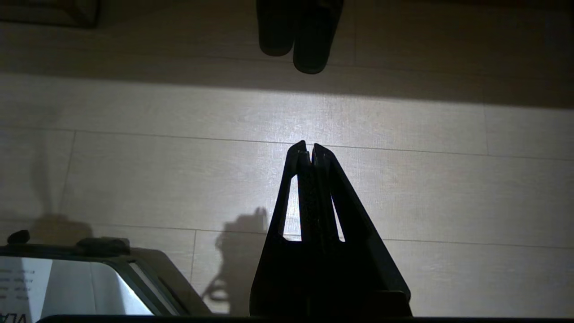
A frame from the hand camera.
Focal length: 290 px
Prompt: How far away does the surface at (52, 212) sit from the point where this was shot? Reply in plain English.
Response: The camera is 59.7 centimeters from the surface at (52, 212).

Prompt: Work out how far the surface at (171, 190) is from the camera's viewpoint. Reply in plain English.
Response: About 61.3 centimeters.

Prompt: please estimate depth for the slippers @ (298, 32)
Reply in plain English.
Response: Somewhere near 66.9 centimeters.

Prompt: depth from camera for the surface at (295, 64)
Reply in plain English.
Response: The surface at (295, 64) sits about 67.0 centimeters away.

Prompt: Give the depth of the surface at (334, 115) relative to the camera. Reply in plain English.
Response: Close to 65.4 centimeters.

